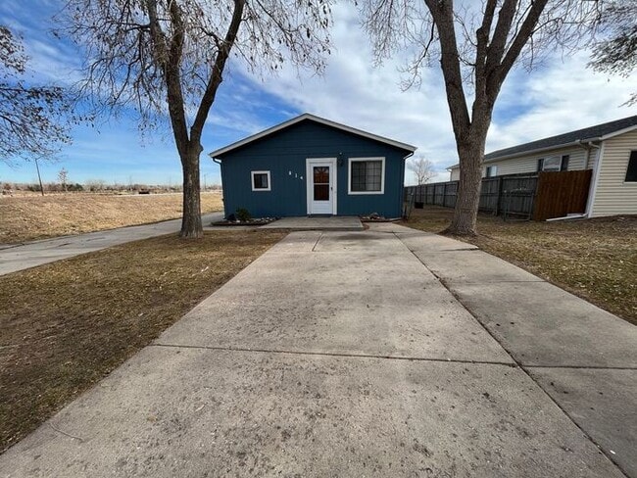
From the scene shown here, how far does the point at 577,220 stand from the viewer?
10.5 meters

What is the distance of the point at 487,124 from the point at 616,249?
3.83 meters

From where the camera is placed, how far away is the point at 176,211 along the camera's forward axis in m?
22.1

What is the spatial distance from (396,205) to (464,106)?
4.69 metres

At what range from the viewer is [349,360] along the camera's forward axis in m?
2.17

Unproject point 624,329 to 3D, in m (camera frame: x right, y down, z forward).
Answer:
(2.80, 0.83, 2.55)

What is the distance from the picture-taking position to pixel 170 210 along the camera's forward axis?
2233 cm

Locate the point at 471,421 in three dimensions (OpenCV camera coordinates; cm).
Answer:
(87, 104, 158)

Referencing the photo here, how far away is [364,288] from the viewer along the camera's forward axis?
3.73m

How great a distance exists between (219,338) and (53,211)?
63.7ft

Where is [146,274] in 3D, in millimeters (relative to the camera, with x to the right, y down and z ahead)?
(-2843, 591, 4625)

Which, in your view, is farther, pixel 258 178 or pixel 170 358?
pixel 258 178

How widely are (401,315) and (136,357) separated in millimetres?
2444

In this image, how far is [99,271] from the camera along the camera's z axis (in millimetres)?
4941

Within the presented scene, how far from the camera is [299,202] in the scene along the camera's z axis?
1178cm

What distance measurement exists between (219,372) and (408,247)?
198 inches

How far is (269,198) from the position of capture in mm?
11930

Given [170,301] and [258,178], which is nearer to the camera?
[170,301]

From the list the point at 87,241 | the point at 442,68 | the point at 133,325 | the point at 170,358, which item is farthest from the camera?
the point at 87,241

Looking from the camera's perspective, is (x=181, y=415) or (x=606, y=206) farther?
(x=606, y=206)

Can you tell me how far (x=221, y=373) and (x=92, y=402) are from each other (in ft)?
2.59

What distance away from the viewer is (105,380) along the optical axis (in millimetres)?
2014

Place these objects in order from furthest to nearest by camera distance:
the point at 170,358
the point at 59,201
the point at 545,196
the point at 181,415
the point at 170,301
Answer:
the point at 59,201, the point at 545,196, the point at 170,301, the point at 170,358, the point at 181,415
